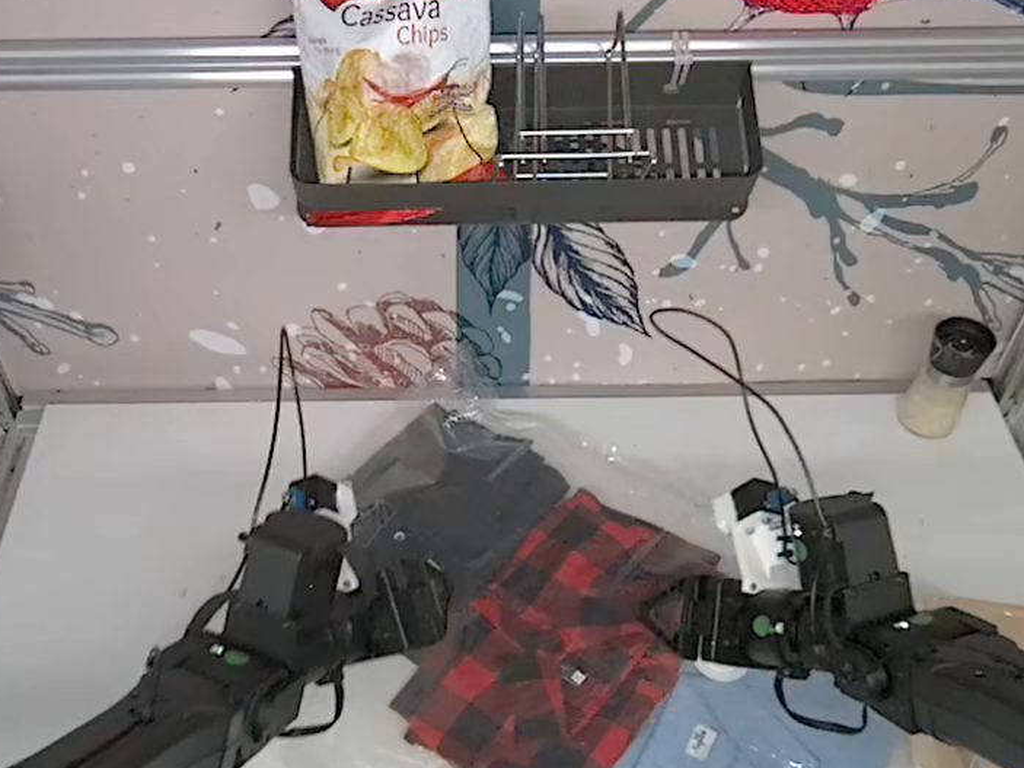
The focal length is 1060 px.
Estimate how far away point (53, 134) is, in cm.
105.1
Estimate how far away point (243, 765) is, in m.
0.654
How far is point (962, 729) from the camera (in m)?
0.619
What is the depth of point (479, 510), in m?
1.083
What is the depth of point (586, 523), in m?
1.086
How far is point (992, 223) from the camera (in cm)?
114.4
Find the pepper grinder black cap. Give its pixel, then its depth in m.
(959, 349), 1.116 m
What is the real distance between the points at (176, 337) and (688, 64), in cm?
64.6
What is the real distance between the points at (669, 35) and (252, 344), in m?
0.575
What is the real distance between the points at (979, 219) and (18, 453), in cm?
109.6
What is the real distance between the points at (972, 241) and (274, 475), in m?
0.871
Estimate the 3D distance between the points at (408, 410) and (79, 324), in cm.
39.5
